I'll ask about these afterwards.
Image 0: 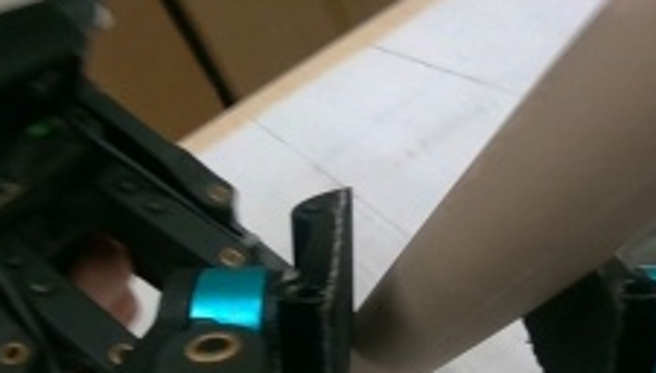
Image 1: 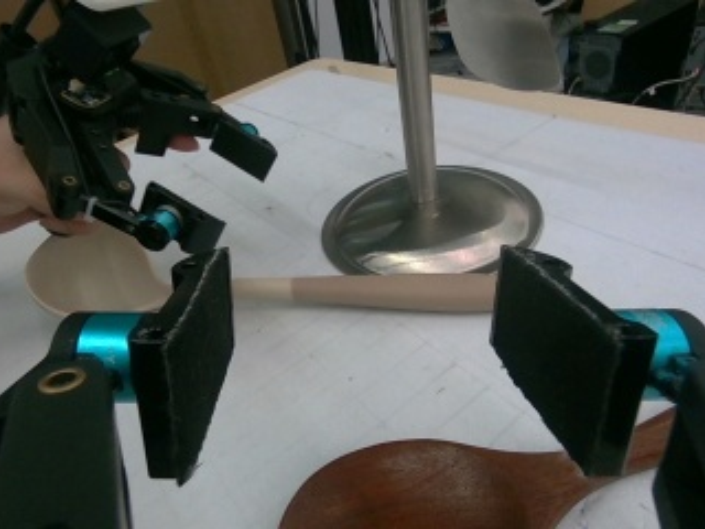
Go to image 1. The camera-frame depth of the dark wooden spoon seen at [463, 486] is 0.18 m.
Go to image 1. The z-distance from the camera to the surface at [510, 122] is 0.44 m.
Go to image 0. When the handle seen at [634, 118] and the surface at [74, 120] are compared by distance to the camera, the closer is the handle seen at [634, 118].
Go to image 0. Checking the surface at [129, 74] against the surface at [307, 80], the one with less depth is the surface at [307, 80].
